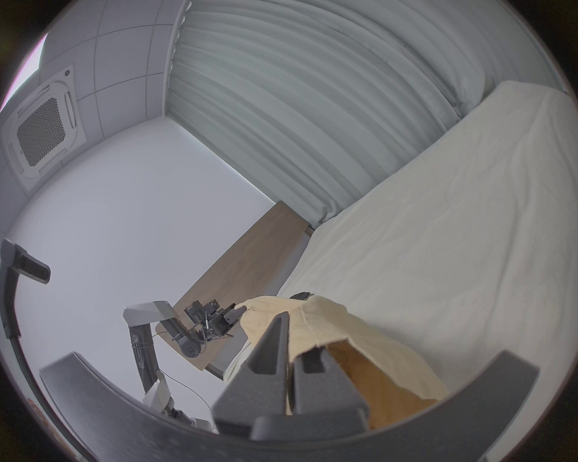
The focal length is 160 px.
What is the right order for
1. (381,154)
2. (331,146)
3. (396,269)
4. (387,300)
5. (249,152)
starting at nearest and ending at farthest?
(387,300)
(396,269)
(381,154)
(331,146)
(249,152)

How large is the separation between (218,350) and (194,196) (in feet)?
4.03

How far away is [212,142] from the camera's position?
1.43 m

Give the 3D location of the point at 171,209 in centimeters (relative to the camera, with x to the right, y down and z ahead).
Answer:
(-97.3, -18.5, 111.6)

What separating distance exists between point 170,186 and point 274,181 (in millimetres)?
974

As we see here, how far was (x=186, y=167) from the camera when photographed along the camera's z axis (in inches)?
52.17

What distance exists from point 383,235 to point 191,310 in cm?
74.4

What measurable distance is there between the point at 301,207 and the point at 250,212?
489 mm

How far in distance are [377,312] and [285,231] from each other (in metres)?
1.16

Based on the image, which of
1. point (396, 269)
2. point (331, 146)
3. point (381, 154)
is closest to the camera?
point (396, 269)

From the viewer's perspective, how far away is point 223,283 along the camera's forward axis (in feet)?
3.30

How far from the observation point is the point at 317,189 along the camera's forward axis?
1.33 meters

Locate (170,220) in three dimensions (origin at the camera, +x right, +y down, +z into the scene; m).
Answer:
(-0.953, -0.091, 1.078)

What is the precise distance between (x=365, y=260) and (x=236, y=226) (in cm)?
107.5

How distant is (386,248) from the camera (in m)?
0.50

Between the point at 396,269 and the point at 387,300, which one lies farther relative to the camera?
the point at 396,269

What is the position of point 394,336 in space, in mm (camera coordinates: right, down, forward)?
(219, 214, 245)

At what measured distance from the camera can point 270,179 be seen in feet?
4.71

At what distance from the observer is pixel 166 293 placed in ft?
2.79

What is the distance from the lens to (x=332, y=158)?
3.522ft

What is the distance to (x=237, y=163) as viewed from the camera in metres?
1.46

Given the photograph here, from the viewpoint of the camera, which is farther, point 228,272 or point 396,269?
point 228,272

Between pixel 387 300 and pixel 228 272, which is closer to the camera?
pixel 387 300
